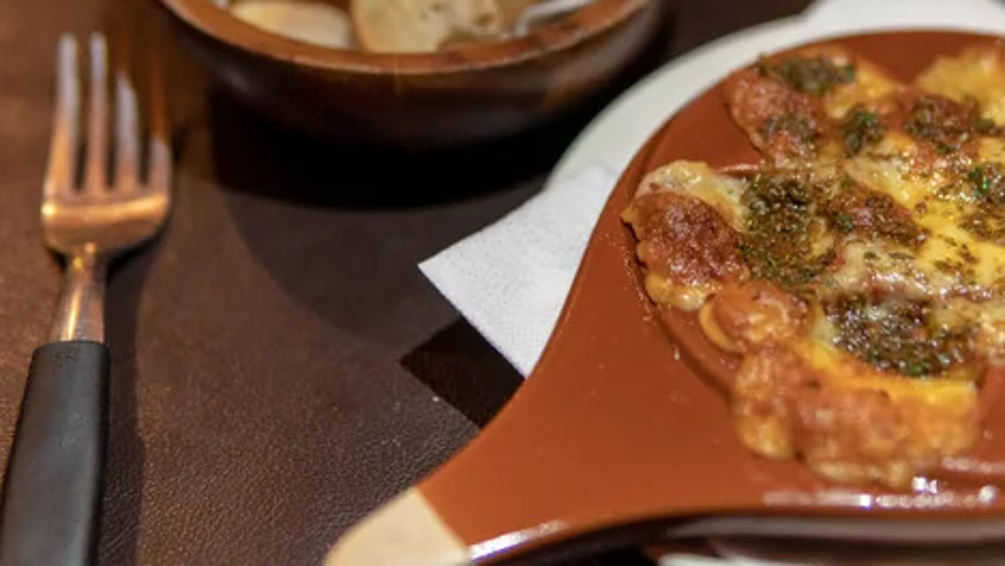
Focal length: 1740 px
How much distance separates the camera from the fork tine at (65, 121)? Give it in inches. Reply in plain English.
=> It's roughly 16.1 inches from the lens.
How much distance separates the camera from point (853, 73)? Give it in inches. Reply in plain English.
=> It's roughly 14.6 inches from the lens.
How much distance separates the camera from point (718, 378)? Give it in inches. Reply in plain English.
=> It's roughly 12.5 inches from the lens.
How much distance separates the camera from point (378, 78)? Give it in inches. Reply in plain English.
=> It's roughly 14.5 inches from the lens.
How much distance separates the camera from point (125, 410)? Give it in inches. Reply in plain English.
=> It's roughly 14.1 inches from the lens.
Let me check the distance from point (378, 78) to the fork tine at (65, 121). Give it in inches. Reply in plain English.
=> The distance is about 3.5 inches.
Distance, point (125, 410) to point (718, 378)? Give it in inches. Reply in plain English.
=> It comes to 5.0 inches.
